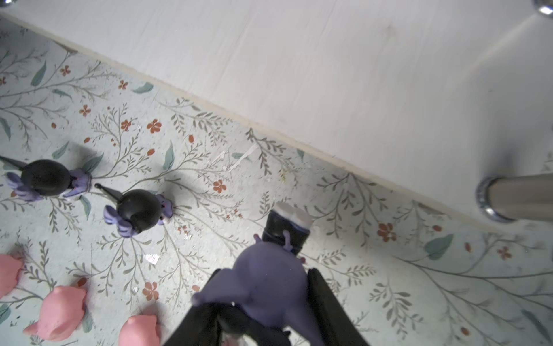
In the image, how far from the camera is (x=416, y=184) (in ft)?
0.455

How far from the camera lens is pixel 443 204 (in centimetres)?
13.7

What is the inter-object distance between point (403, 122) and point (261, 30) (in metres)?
0.134

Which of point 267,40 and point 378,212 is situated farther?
point 378,212

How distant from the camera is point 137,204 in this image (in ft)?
0.554

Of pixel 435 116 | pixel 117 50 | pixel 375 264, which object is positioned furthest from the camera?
pixel 375 264

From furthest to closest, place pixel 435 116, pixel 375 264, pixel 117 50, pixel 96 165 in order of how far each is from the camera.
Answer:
pixel 96 165 → pixel 375 264 → pixel 117 50 → pixel 435 116

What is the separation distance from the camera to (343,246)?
19.7 cm

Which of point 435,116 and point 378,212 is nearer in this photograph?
point 435,116

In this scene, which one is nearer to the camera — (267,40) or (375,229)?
(267,40)

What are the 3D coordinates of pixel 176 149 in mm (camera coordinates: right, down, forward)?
(-104, -21, 225)

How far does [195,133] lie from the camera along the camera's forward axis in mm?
226

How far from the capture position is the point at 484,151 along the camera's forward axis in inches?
5.47

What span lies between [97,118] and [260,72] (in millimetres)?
216

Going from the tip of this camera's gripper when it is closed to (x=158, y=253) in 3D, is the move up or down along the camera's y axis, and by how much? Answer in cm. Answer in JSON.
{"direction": "down", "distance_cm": 3.5}

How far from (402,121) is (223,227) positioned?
0.186 metres

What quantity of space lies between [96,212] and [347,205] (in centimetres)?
27.8

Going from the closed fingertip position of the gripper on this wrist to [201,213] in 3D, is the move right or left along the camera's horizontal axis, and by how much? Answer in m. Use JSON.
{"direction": "left", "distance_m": 0.070}

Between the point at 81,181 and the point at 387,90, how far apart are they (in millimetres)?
316

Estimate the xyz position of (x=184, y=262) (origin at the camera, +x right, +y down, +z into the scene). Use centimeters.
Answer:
(-8.7, 9.3, 20.6)

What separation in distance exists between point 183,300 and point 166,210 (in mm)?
89

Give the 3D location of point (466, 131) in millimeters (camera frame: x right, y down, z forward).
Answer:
(146, -26, 142)

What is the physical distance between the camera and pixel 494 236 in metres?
0.190

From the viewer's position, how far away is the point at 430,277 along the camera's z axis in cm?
18.8

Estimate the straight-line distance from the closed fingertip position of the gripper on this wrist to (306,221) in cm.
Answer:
3.4

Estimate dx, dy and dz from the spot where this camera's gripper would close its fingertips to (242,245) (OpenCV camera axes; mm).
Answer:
(-24, 25, 110)

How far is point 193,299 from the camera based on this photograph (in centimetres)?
7.4
